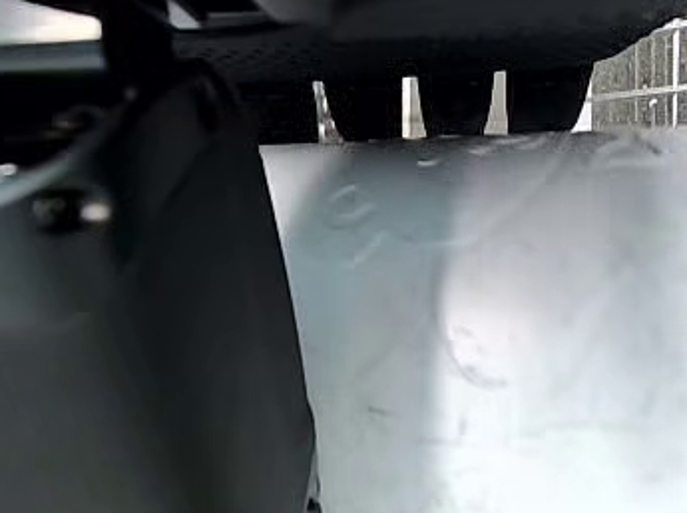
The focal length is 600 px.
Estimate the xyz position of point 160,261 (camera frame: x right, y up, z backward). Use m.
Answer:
(-0.014, 0.000, -0.050)

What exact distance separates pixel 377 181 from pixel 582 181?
0.095 ft

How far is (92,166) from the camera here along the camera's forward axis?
0.044 m

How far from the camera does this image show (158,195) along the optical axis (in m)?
0.049

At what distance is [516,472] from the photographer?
7.4cm

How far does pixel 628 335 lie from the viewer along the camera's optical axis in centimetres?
7.1

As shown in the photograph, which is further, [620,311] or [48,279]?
[620,311]

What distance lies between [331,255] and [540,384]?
0.107 feet

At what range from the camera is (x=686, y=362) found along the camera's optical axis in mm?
69

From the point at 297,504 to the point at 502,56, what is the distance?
0.066 m

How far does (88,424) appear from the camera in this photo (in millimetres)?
49

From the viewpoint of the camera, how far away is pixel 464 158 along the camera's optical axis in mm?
86

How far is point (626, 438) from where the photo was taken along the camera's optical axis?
0.070 meters

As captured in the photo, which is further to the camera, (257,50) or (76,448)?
(257,50)

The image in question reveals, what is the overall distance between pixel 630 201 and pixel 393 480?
0.154 ft

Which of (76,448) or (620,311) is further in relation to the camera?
(620,311)

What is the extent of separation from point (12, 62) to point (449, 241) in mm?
52

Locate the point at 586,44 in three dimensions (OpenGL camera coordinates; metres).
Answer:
(0.033, 0.029, -0.078)

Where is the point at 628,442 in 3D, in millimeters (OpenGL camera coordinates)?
(34, -23, -70)

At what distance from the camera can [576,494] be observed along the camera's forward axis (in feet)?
0.238

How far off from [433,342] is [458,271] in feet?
0.033
